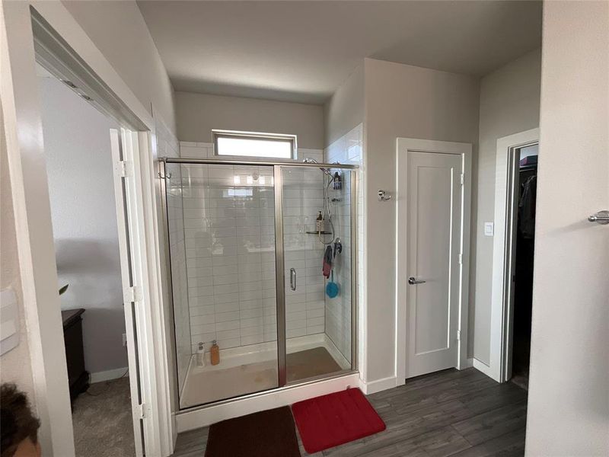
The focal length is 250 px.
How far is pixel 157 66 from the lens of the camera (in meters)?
1.82

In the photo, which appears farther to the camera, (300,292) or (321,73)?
(300,292)

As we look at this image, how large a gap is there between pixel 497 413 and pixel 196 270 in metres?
2.91

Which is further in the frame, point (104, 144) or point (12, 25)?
point (104, 144)

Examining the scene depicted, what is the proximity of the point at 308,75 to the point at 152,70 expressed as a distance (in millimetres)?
1262

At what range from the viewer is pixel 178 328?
2.15m

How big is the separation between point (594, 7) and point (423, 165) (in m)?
1.27

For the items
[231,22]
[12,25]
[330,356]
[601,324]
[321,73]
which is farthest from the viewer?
[330,356]

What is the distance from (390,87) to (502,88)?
99 cm

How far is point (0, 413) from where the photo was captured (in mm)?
435

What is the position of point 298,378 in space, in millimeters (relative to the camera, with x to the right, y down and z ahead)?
(-53, 1383, 2326)

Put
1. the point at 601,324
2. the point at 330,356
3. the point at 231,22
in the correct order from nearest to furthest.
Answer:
1. the point at 601,324
2. the point at 231,22
3. the point at 330,356

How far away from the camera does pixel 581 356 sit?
1104 millimetres

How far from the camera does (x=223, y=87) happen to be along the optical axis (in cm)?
249

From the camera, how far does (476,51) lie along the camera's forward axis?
195 cm

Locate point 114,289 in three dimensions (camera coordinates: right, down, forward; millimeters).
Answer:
(-1773, 572, 2350)

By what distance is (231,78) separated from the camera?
2328 mm

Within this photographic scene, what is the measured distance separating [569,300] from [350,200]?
1.54m

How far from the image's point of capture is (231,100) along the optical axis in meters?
2.71

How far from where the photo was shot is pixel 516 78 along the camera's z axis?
205cm

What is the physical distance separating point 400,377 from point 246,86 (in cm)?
310

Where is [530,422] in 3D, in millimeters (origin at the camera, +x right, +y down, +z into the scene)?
(1149, 983, 1276)

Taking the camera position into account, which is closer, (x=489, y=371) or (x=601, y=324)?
(x=601, y=324)
